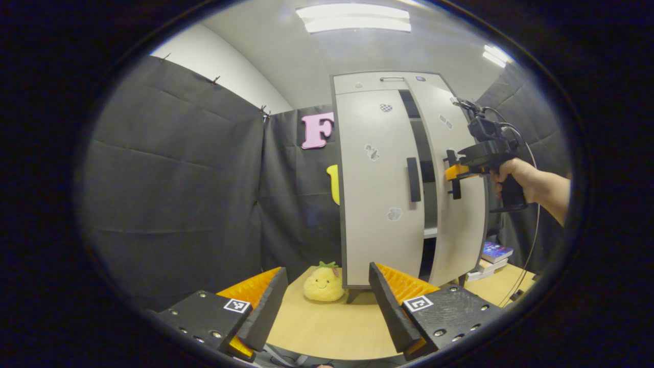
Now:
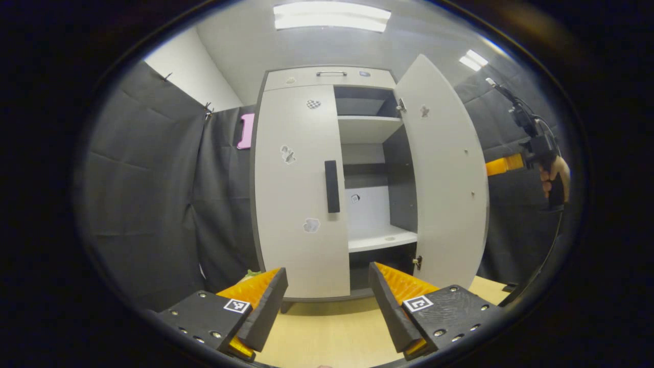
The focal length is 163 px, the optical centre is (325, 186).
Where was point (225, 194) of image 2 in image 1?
[292, 191]
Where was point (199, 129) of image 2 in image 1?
[260, 130]
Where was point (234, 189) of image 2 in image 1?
[302, 186]
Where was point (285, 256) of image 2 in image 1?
[368, 243]
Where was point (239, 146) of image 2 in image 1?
[304, 146]
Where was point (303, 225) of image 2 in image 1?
[387, 214]
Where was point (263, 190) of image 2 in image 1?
[352, 184]
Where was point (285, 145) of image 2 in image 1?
[369, 144]
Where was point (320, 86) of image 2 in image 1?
[387, 90]
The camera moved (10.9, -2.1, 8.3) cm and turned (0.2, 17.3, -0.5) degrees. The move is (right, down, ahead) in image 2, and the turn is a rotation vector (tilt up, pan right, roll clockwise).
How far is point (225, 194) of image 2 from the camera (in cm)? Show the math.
Same point in image 1: (292, 191)
Lens distortion: too large to triangulate
Depth ≈ 98.4 cm
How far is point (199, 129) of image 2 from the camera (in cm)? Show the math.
Same point in image 1: (260, 130)
Lens distortion: too large to triangulate
Depth ≈ 95.2 cm
